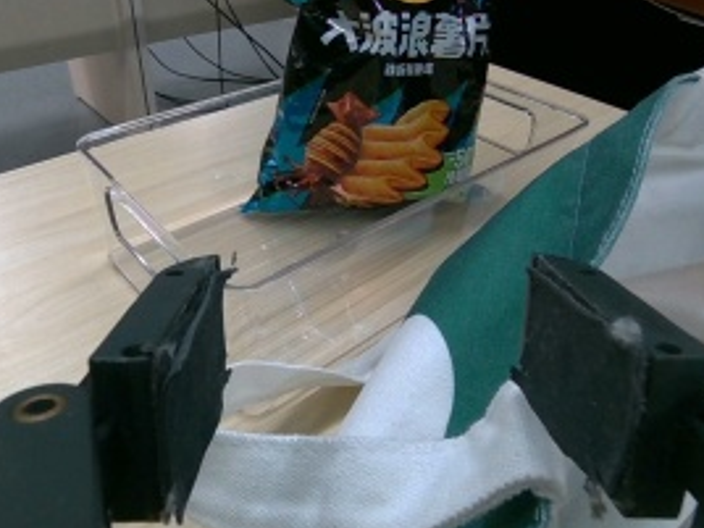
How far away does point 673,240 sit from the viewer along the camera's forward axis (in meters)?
0.242

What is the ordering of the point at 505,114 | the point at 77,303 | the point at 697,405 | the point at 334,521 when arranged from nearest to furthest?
the point at 697,405 → the point at 334,521 → the point at 77,303 → the point at 505,114

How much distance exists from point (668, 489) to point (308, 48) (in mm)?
272

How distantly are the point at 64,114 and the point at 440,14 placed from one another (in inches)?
77.13

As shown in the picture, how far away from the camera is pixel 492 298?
166 millimetres

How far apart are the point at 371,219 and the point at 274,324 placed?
0.111 metres

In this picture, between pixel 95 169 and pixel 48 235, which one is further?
pixel 48 235

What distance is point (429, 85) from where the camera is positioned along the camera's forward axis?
31.6cm

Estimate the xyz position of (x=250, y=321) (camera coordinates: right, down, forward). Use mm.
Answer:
(-54, 31, 303)

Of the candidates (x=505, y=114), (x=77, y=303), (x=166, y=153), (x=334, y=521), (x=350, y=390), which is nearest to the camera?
(x=334, y=521)

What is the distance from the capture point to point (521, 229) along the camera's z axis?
178 millimetres

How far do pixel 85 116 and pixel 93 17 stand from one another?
1.817ft

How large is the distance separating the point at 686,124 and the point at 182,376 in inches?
8.07

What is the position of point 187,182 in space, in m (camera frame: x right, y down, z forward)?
(-0.119, -0.059, 0.409)

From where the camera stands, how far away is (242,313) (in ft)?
1.007

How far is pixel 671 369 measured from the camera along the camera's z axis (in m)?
0.067

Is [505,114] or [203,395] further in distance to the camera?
[505,114]

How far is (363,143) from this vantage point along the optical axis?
1.070ft

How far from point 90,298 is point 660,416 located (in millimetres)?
301

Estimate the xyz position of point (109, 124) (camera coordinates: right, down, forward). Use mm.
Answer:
(-822, -471, 1887)

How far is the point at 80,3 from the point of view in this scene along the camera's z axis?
1399 millimetres

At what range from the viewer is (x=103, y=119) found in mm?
1907

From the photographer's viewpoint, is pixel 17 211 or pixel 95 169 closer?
pixel 95 169
